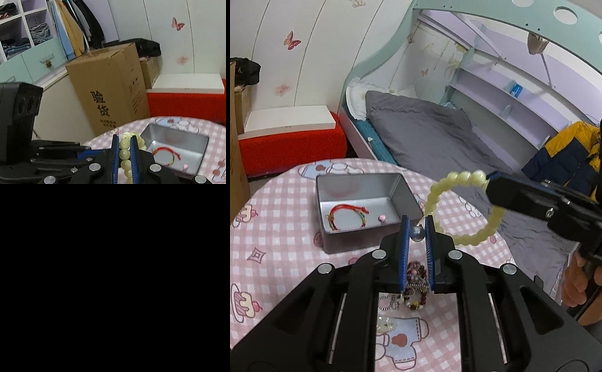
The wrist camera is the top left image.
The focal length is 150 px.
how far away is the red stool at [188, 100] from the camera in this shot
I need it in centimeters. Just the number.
106.1
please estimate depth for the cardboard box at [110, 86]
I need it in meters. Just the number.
0.920
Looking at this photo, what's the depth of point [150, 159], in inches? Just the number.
3.3
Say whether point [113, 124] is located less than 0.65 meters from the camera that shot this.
Nope
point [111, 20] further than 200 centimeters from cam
Nope
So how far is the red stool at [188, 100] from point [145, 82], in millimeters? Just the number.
387
